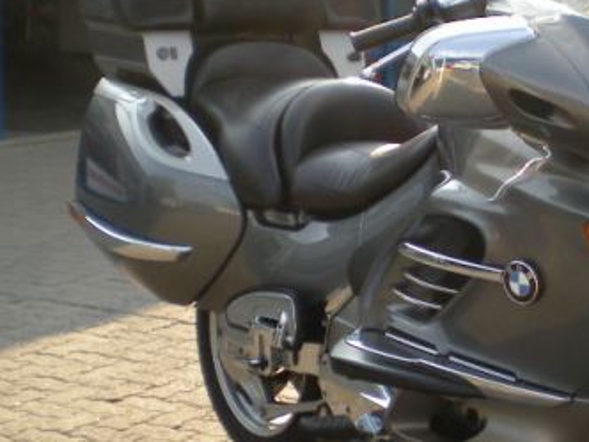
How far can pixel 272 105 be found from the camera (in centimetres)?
494

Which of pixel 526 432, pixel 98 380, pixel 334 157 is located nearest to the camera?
pixel 526 432

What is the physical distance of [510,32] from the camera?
12.4 feet

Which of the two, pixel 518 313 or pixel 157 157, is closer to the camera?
pixel 518 313

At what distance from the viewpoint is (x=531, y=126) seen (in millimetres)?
3621

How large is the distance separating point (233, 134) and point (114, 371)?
6.38 feet

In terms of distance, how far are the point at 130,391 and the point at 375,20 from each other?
1744 mm

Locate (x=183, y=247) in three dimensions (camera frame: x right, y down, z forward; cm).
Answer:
(-32, 8, 497)

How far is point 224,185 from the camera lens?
4943mm

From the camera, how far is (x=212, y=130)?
5.12 m

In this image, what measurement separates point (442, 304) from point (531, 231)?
1.30ft

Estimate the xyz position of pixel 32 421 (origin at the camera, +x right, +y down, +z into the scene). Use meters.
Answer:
(-0.90, 0.70, 6.01)

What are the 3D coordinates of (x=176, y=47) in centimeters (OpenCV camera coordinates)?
(-35, -52, 522)

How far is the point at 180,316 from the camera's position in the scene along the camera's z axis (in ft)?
25.0

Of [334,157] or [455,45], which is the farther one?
[334,157]

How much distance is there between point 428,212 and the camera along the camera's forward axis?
399 cm

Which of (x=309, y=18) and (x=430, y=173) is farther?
(x=309, y=18)

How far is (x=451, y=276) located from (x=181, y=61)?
1.58 m

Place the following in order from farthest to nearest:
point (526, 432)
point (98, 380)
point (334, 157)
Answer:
1. point (98, 380)
2. point (334, 157)
3. point (526, 432)

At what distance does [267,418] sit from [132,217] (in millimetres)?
721

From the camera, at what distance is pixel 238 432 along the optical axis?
5.44 meters

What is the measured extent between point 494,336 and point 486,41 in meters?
0.66

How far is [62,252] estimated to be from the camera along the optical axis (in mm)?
9161
